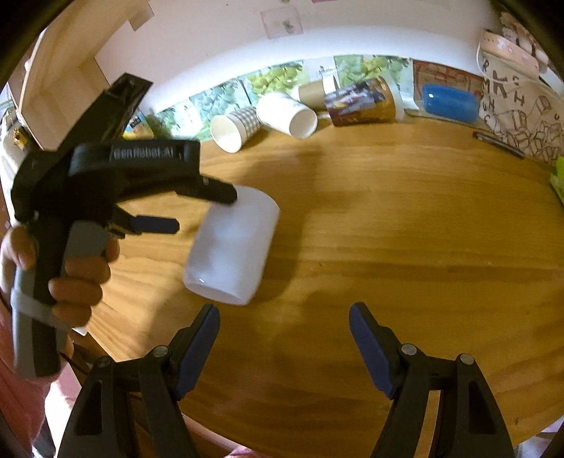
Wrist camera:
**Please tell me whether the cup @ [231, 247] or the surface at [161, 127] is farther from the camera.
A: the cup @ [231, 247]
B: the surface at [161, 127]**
B

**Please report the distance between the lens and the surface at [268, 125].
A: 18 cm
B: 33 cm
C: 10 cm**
B

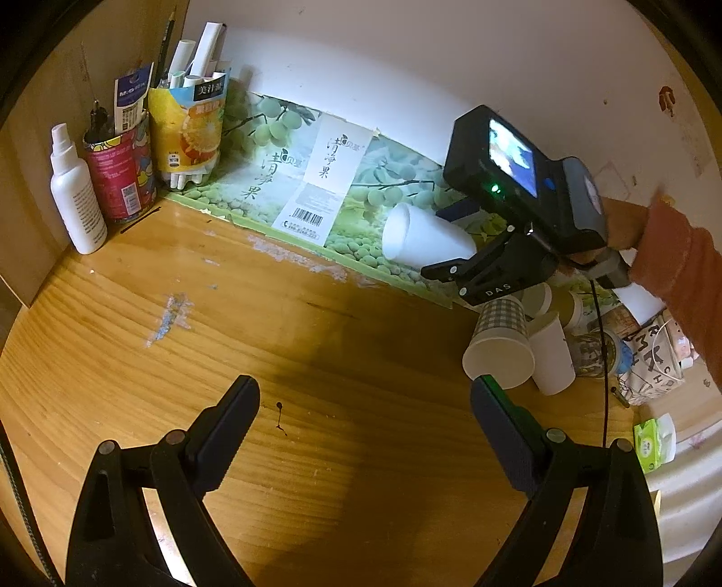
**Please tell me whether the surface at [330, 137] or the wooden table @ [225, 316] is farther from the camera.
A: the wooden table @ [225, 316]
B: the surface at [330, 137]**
B

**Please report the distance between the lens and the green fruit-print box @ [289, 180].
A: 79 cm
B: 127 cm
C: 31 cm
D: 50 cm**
C

